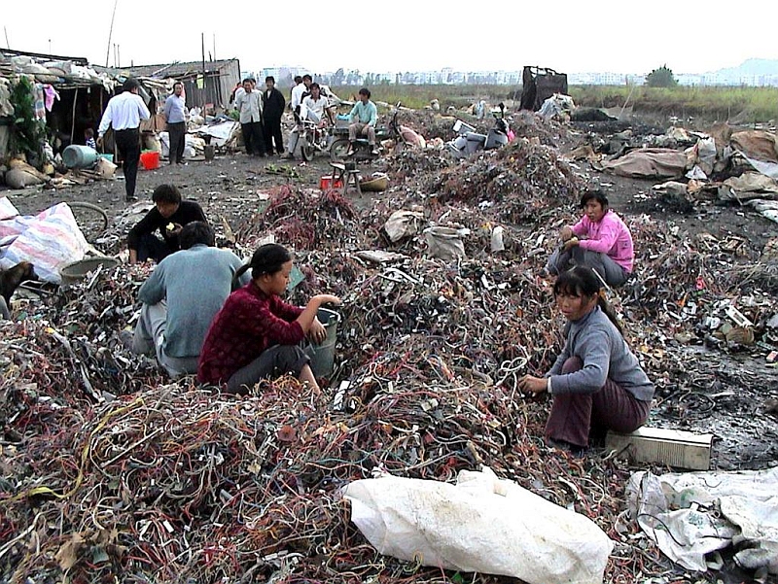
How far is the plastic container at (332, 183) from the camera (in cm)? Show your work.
Opposite edges: (319, 183), (343, 181)
Physical span ≈ 35.1 cm
Apparent span = √((343 - 319)² + (183 - 181)²) = 24 px
Focal length ≈ 760 px
Distance from the camera = focal length × physical span / apparent span = 760 × 35.1 / 24 = 1111.5 cm
